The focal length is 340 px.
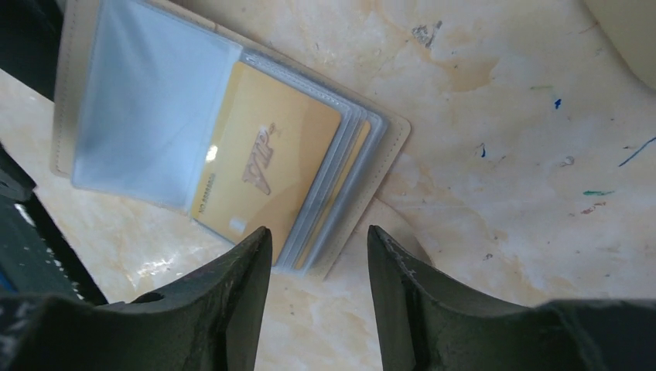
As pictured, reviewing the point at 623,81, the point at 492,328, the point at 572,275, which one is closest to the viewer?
the point at 492,328

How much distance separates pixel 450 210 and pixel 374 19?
0.095m

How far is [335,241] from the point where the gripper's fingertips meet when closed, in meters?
0.037

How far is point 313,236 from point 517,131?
0.105 metres

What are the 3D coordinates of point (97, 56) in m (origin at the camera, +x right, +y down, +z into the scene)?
(-0.105, -0.059, 0.150)

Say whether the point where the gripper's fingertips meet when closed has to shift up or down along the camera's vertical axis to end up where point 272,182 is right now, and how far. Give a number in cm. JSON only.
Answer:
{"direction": "up", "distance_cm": 2.3}

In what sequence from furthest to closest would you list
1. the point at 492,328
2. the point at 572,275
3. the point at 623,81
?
the point at 572,275 → the point at 623,81 → the point at 492,328

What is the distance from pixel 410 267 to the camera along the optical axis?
97 mm

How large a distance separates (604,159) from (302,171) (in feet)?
0.426

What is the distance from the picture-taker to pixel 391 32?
0.474ft

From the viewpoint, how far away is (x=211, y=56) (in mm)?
158

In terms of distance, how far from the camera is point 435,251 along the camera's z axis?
0.173m

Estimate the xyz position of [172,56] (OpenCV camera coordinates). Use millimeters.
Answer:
(-74, -63, 158)

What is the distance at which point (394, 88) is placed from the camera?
15.2cm

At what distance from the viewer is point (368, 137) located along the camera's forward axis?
145 millimetres

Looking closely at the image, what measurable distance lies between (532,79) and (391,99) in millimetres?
59

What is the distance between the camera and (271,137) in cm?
14.9

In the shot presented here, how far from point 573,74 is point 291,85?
115 mm

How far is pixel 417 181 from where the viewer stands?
6.42 inches

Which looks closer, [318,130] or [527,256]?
[318,130]

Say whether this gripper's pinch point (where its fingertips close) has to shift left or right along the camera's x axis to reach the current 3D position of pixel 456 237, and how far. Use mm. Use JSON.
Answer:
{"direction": "right", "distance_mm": 68}

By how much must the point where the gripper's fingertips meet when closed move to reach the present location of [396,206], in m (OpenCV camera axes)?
(0.039, -0.011, 0.021)

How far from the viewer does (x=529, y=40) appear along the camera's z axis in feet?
0.439

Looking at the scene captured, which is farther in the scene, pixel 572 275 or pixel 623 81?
pixel 572 275

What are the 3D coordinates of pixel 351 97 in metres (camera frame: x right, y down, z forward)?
(0.011, -0.043, 0.158)

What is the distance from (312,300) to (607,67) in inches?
7.14
